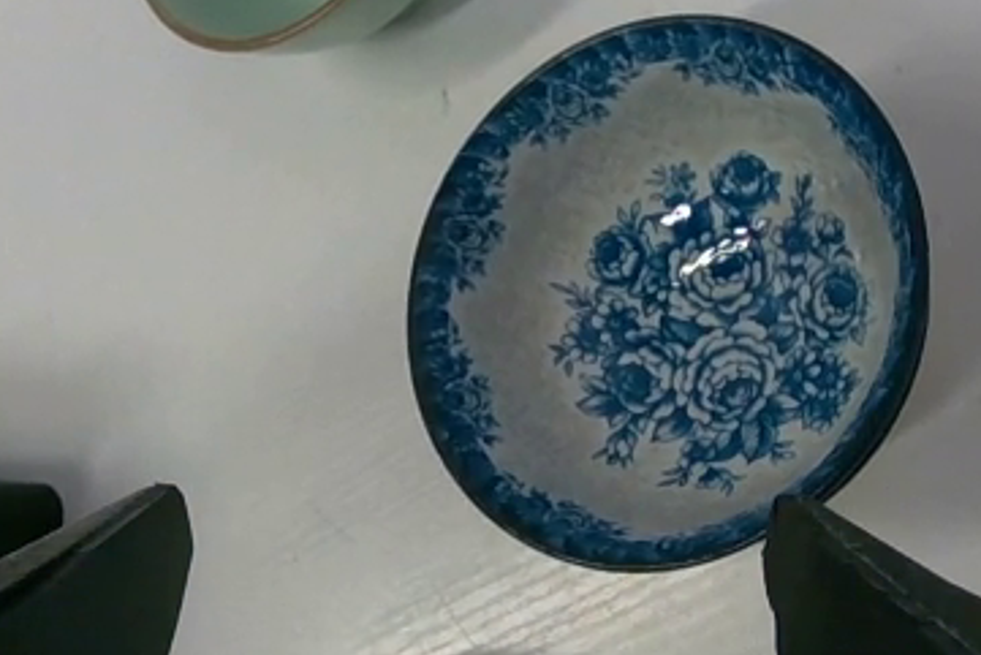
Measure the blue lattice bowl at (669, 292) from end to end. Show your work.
Real size ≈ 11.6 cm
Edge pixels: (668, 20), (668, 566)
Size in pixels = 566 - 20 = 546 px
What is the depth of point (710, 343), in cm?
26.6
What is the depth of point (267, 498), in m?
0.370
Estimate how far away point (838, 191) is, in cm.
23.8
